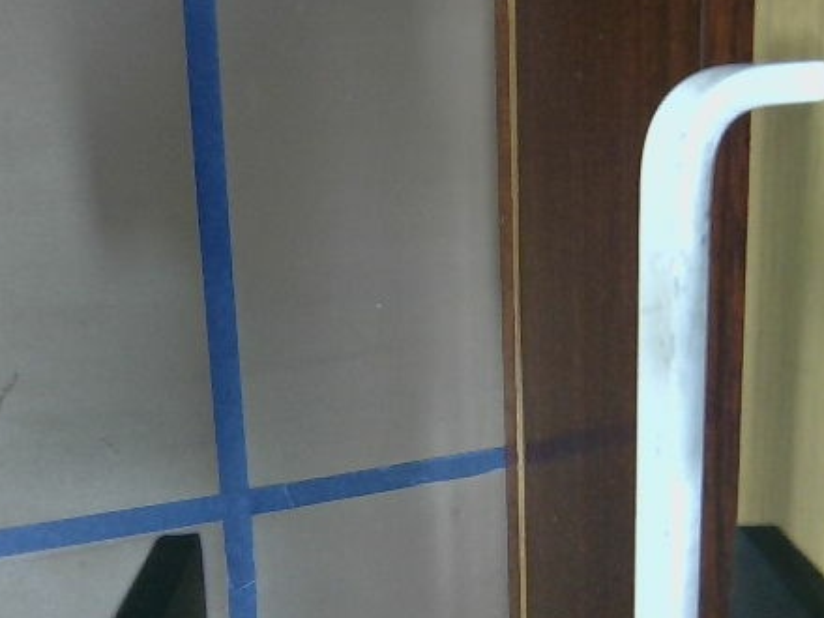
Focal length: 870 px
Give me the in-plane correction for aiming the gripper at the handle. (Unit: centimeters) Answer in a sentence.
Before approaching the handle, the arm must first move 3.9cm to the right and 7.7cm up.
